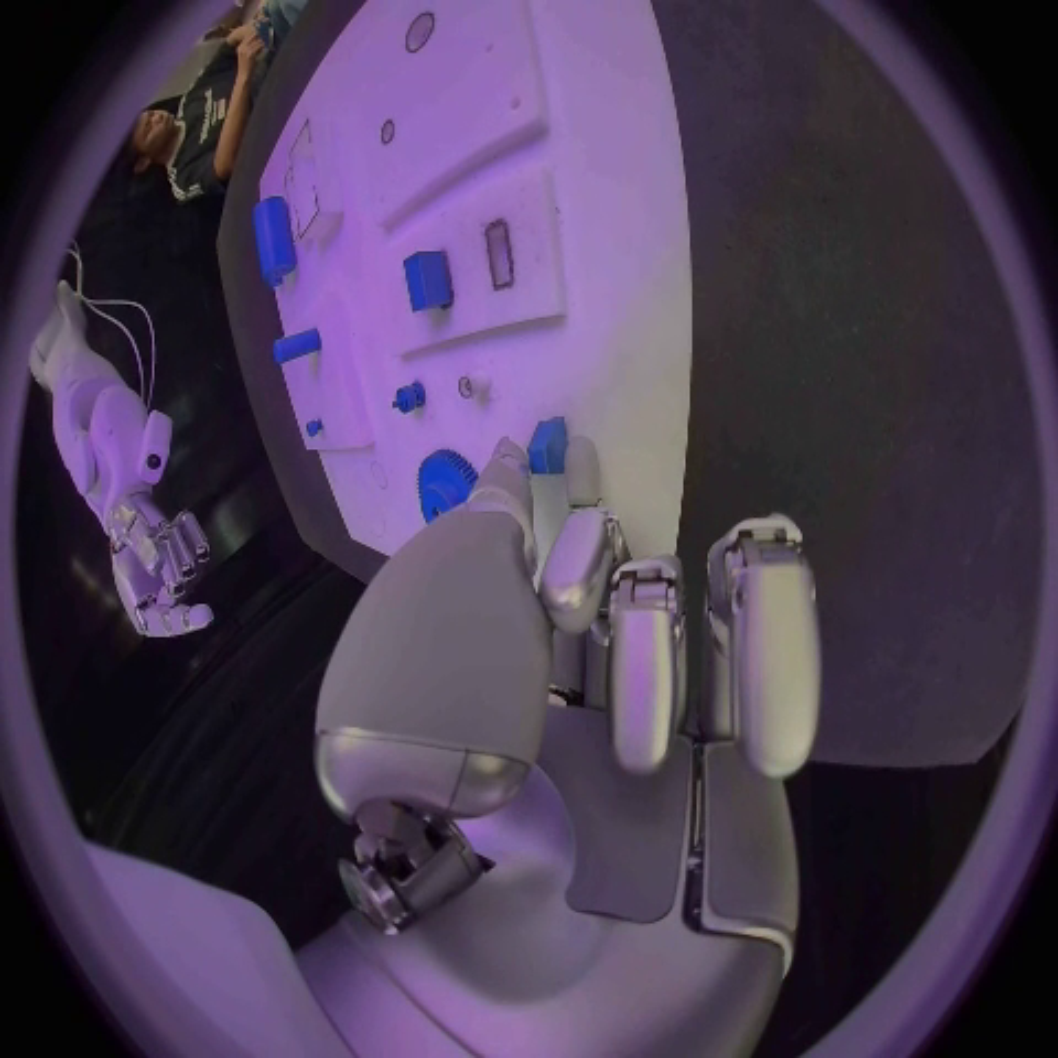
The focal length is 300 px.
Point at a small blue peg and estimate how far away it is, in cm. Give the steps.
Pixel: (547, 446)
Edges: (547, 419), (547, 472)
Size in pixels = 472 - 419 = 53 px
Actual size ≈ 2.4 cm
Depth = focal length · actual size / size in pixels = 300 · 2.4 / 53 = 13.6 cm
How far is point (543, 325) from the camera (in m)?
0.129
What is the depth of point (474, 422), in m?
0.173
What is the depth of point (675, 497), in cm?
13.9
